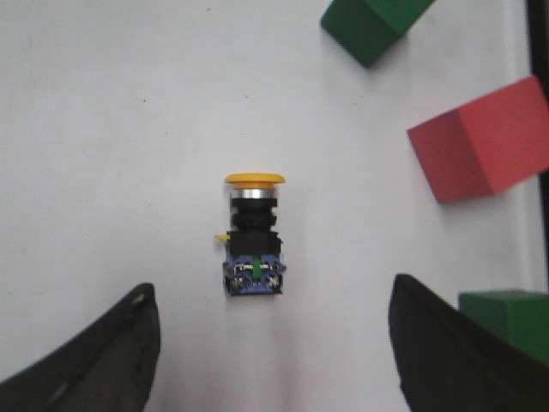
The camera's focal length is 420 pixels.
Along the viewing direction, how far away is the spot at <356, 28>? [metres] 0.285 metres
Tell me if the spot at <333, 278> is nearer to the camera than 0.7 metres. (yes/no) yes
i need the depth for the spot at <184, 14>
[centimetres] 28.8 centimetres
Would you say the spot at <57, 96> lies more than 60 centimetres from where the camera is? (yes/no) no
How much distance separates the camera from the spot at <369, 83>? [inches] 12.3 inches
